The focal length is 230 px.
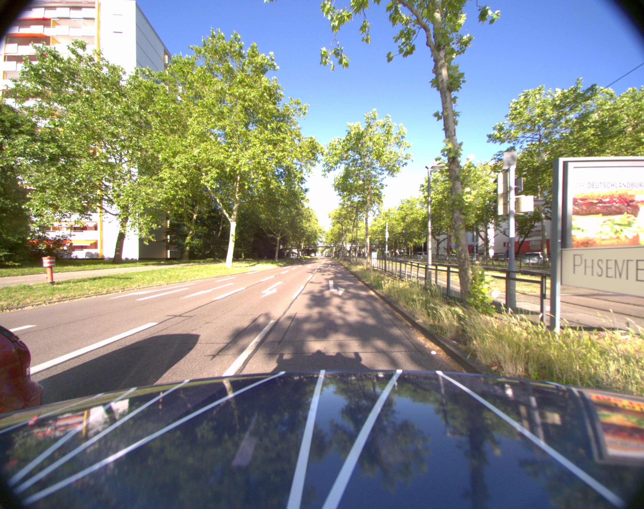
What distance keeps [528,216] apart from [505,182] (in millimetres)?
1001

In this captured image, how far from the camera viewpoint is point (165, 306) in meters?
8.13

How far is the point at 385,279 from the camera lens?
11.5 meters

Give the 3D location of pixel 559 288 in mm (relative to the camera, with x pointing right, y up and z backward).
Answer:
(3361, -443, -3212)

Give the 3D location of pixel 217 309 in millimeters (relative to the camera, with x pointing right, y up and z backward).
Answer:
(-3488, -1730, -7418)

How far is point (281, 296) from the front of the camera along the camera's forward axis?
31.9 feet

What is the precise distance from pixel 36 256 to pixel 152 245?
23.3m

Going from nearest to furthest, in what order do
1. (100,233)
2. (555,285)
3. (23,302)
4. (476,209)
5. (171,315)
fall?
(555,285) < (476,209) < (171,315) < (23,302) < (100,233)

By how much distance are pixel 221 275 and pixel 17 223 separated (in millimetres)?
11991

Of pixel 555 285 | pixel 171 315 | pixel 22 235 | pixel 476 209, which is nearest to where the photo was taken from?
pixel 555 285

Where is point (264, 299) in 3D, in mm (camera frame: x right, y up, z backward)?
(-2318, -1665, -8968)

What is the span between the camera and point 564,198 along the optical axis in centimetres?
319

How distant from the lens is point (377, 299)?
313 inches

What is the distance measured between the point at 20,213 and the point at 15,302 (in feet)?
37.4

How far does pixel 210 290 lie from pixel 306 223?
135ft

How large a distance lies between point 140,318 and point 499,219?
1017cm

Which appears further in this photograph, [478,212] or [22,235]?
[22,235]

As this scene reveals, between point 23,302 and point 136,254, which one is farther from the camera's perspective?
point 136,254

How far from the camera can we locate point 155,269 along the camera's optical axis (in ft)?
60.1

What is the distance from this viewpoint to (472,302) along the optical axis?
401 cm

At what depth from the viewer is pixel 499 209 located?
19.0 feet

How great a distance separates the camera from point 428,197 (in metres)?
7.92

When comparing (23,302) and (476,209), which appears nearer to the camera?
(476,209)
